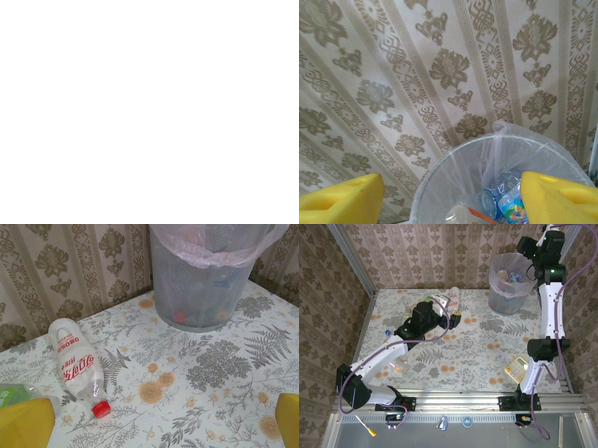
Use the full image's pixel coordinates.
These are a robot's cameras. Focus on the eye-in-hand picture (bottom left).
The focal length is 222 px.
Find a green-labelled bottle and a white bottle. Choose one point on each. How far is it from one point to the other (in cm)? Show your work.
Green-labelled bottle: pixel (0, 397), depth ≈ 35.1 cm
White bottle: pixel (77, 368), depth ≈ 41.1 cm
Gap across the image ≈ 10.7 cm
Depth gap = 41.1 − 35.1 = 6.0 cm
Distance = √(gap across the image² + depth gap²) = √(10.7² + 6.0²) = 12.3 cm
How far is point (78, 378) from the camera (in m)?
0.402
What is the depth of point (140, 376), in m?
0.448
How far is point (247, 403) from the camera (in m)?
0.409
